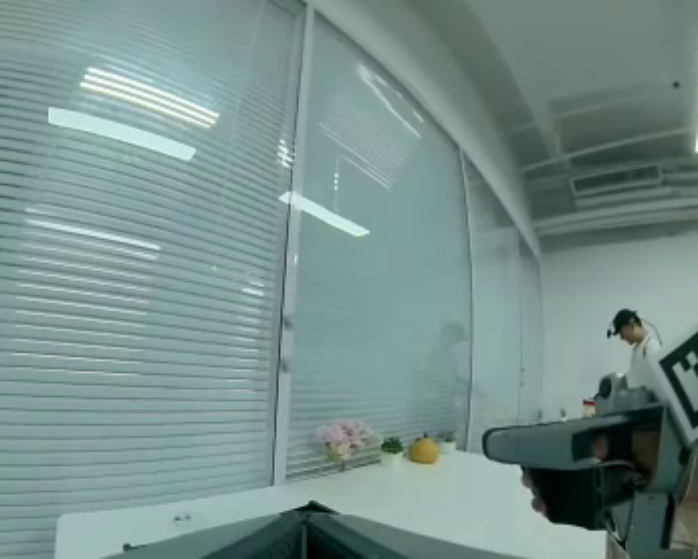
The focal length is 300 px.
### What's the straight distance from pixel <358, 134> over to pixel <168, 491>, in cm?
The distance is about 112.0 cm.

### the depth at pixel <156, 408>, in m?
Around 0.417 m.

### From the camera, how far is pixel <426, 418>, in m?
That's 1.007 m.

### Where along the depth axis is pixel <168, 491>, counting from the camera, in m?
It's 0.382 m away.

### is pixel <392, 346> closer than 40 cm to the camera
no

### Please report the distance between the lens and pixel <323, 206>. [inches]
Roughly 32.5 in.

